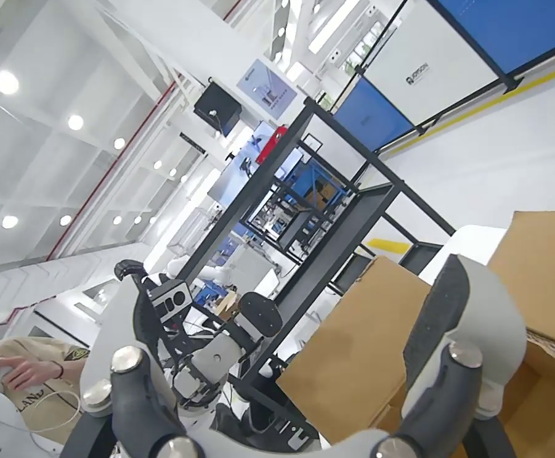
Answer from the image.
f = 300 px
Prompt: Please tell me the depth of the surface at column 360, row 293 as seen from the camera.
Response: Roughly 40.0 centimeters

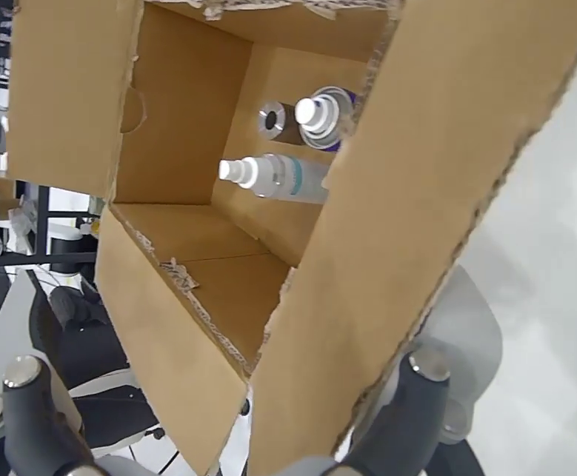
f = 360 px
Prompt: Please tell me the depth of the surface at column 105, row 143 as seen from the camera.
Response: Roughly 39.2 centimeters

